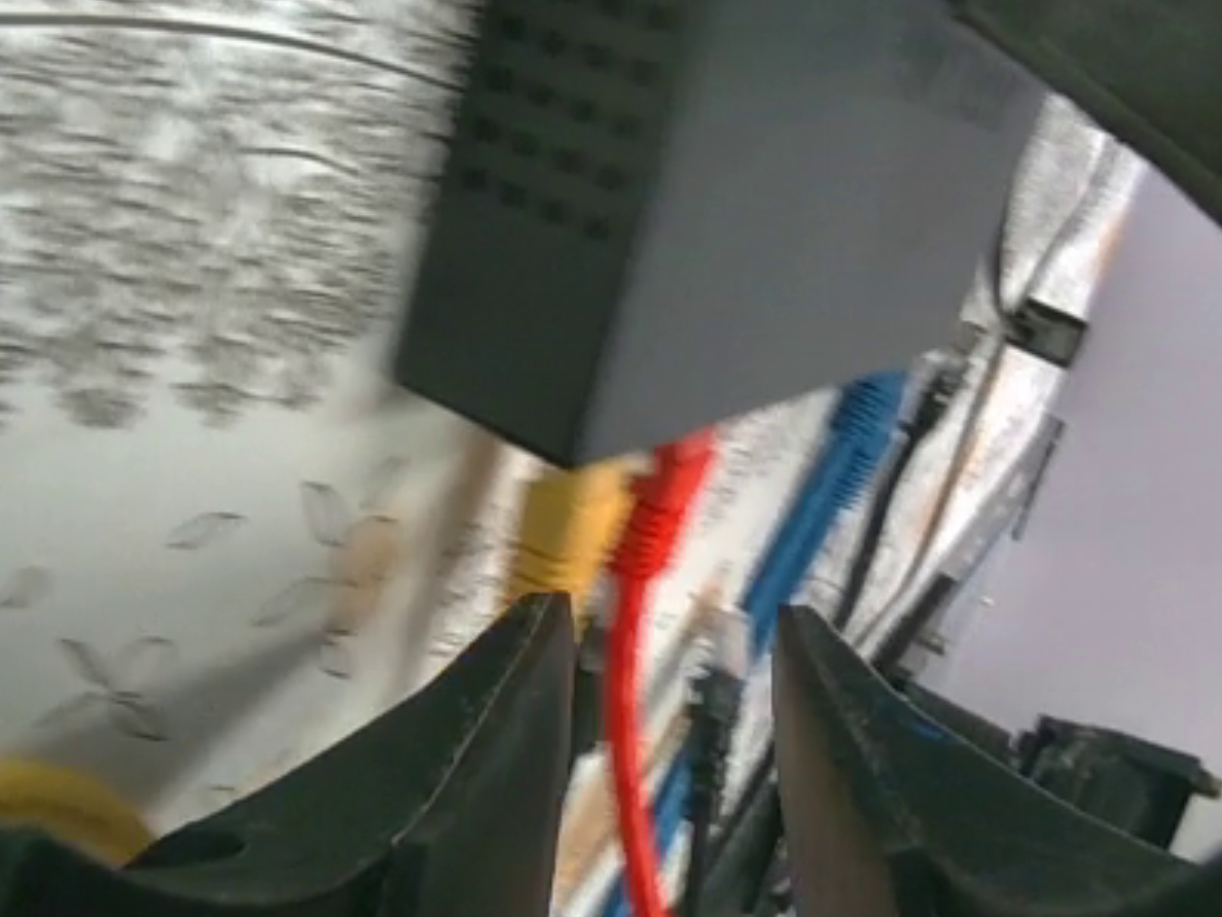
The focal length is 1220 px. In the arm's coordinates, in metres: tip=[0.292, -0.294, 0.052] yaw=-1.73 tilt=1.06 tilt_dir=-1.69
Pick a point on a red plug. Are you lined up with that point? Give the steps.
Red plug: at (658, 483)
Going straight down, the gripper lands at: (542, 568)
Gap right in the picture ~ 0.026 m
Gap up in the picture ~ -0.008 m, after correcting for the viewing angle (in raw pixels, the point is above the landing spot)
Picture right, in the arm's axes = (cos(yaw), sin(yaw)) = (cos(-1.73), sin(-1.73)) = (-0.159, -0.987)
Picture up, in the arm's axes = (-sin(yaw), cos(yaw)) = (0.987, -0.159)
Move = gap right * picture right + gap up * picture up = 0.026 * (-0.159, -0.987) + (-0.008) * (0.987, -0.159) = (-0.012, -0.024) m
New position = tip + move = (0.292, -0.294) + (-0.012, -0.024) = (0.280, -0.318) m
Distance to move = sqrt((-0.012)**2 + (-0.024)**2) = 0.027 m
Lined up (within 0.02 m)? 0.027 >= 0.02, so no
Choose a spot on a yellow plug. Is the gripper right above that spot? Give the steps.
Yellow plug: at (553, 538)
Going straight down, the gripper lands at: (542, 568)
Gap right in the picture ~ 0.000 m
Gap up in the picture ~ 0.006 m
Picture right, in the arm's axes = (cos(yaw), sin(yaw)) = (cos(-1.73), sin(-1.73)) = (-0.159, -0.987)
Picture up, in the arm's axes = (-sin(yaw), cos(yaw)) = (0.987, -0.159)
Move = gap right * picture right + gap up * picture up = 0.000 * (-0.159, -0.987) + 0.006 * (0.987, -0.159) = (0.006, -0.001) m
New position = tip + move = (0.292, -0.294) + (0.006, -0.001) = (0.298, -0.295) m
Distance to move = sqrt(0.006**2 + (-0.001)**2) = 0.006 m
Lined up (within 0.02 m)? 0.006 < 0.02, so yes
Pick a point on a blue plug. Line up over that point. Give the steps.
Blue plug: at (859, 424)
Going straight down, the gripper lands at: (542, 568)
Gap right in the picture ~ 0.124 m
Gap up in the picture ~ -0.085 m, after correcting for the viewing angle (in raw pixels, the point is above the landing spot)
Picture right, in the arm's axes = (cos(yaw), sin(yaw)) = (cos(-1.73), sin(-1.73)) = (-0.159, -0.987)
Picture up, in the arm's axes = (-sin(yaw), cos(yaw)) = (0.987, -0.159)
Move = gap right * picture right + gap up * picture up = 0.124 * (-0.159, -0.987) + (-0.085) * (0.987, -0.159) = (-0.104, -0.109) m
New position = tip + move = (0.292, -0.294) + (-0.104, -0.109) = (0.188, -0.403) m
Distance to move = sqrt((-0.104)**2 + (-0.109)**2) = 0.151 m
Lined up before moving (within 0.02 m)? 0.151 >= 0.02, so no
